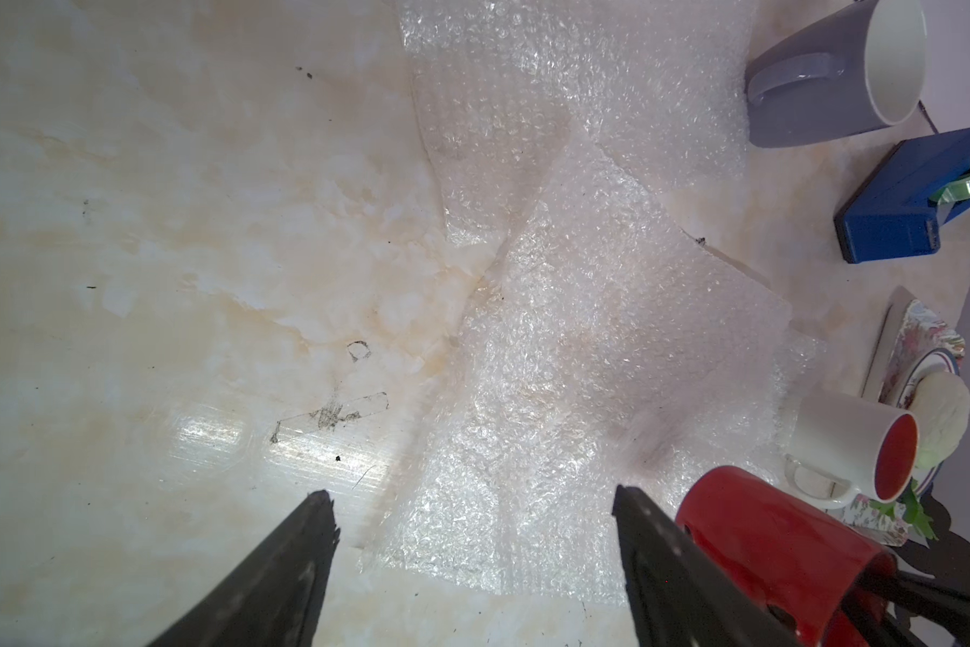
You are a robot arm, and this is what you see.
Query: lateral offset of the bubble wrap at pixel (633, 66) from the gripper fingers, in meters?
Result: right: 0.122
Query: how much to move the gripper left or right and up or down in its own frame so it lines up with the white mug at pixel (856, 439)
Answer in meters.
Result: right: 0.364 and down: 0.163
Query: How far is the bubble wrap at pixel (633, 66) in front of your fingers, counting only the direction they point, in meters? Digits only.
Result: 0.253
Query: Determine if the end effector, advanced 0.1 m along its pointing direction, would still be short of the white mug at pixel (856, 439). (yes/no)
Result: yes
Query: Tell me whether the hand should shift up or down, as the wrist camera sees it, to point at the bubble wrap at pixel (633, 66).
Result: up
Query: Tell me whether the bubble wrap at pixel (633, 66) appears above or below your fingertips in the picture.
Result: above
